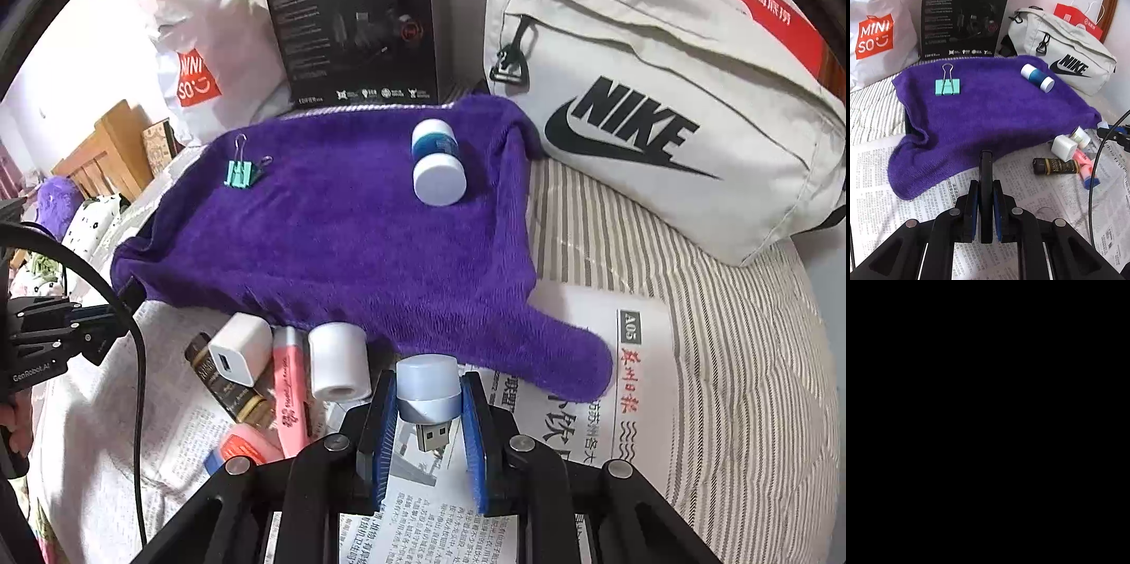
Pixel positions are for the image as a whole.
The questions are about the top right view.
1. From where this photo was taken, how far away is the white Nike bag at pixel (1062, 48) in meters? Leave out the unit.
0.290
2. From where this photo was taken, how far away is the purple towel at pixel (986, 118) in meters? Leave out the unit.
0.205
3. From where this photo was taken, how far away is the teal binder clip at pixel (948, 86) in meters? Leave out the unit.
0.218
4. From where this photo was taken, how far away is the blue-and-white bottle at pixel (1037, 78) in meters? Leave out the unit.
0.275
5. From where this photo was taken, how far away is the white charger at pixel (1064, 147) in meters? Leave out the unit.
0.170
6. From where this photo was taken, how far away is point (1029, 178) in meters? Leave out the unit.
0.165
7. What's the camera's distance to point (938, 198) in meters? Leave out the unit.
0.132
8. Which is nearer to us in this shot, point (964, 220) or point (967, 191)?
point (964, 220)
